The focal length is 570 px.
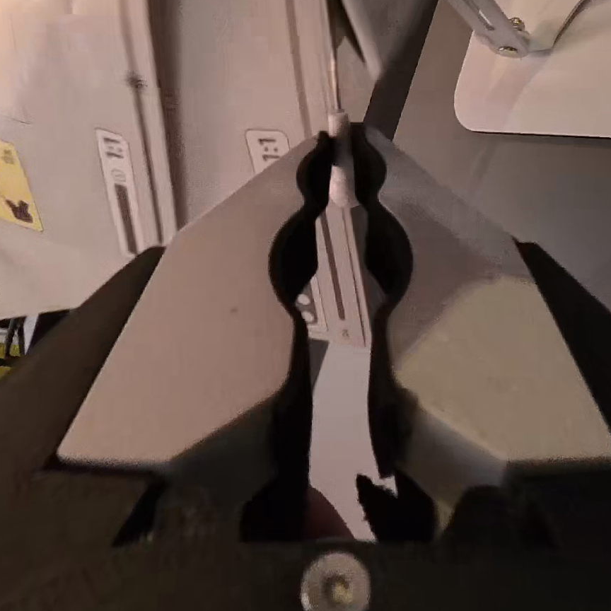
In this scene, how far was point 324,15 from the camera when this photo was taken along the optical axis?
0.129 metres

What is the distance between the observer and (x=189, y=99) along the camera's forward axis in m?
0.157

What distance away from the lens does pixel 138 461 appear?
6.9cm

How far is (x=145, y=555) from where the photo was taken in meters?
0.058

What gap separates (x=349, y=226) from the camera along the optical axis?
6.16 inches

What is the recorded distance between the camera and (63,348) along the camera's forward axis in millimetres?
81

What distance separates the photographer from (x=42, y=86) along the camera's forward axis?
0.568ft

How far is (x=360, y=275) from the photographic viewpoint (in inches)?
6.49
